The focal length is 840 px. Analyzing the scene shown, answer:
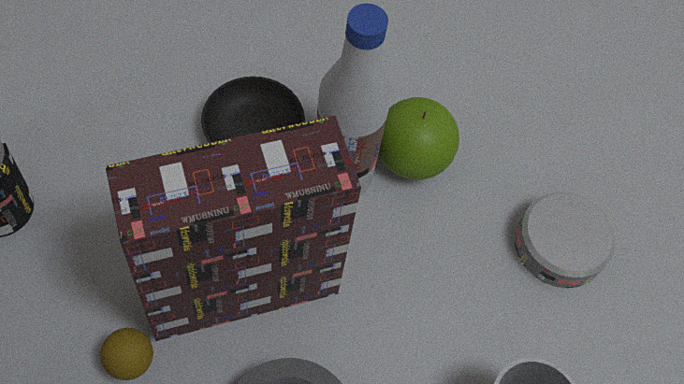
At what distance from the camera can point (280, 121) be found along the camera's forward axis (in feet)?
2.73

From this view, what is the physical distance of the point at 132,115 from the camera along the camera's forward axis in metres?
0.83

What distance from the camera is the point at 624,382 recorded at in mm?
742

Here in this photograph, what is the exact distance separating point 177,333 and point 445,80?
1.239 feet

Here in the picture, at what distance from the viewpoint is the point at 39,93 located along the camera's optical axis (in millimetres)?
830

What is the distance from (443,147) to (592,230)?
0.15 metres

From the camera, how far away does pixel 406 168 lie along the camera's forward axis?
0.78m

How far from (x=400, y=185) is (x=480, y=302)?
0.14 meters

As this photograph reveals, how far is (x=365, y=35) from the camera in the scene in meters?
0.61

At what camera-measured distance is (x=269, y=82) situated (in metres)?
0.83

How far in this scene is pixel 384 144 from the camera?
0.78m

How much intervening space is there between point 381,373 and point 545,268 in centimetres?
17.3

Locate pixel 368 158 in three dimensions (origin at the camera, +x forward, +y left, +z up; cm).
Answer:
(74.3, -2.3, 3.0)

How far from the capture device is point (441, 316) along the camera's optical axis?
2.482 ft

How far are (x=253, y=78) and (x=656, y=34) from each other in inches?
17.58

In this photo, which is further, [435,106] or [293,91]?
[293,91]

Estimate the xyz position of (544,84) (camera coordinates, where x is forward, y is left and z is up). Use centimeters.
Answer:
(88.6, -21.1, 11.2)

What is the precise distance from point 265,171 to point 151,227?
0.09 m

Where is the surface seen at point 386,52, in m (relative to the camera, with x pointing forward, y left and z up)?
(0.889, -0.047, 0.147)
